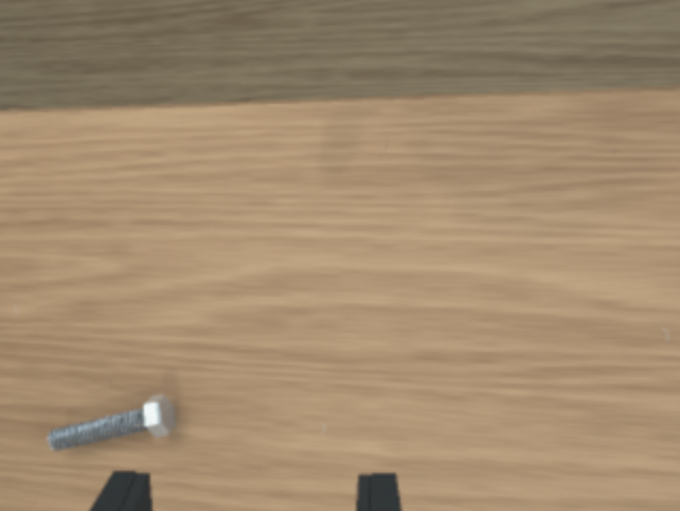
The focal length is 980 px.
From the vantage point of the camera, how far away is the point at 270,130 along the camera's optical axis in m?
0.271

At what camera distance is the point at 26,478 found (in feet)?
0.889

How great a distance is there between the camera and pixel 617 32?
91.7 centimetres

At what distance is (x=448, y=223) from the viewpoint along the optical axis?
248 millimetres

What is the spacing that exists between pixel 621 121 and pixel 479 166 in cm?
3.7

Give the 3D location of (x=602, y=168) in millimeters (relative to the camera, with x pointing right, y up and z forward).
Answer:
(65, 21, 239)

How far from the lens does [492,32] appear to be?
37.74 inches

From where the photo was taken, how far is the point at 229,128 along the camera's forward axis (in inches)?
10.86

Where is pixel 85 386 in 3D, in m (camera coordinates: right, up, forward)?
(-0.069, -0.036, 0.271)

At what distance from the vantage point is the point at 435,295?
24.5 centimetres

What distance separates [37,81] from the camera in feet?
3.699

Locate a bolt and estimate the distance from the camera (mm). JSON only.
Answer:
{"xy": [117, 425], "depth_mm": 258}
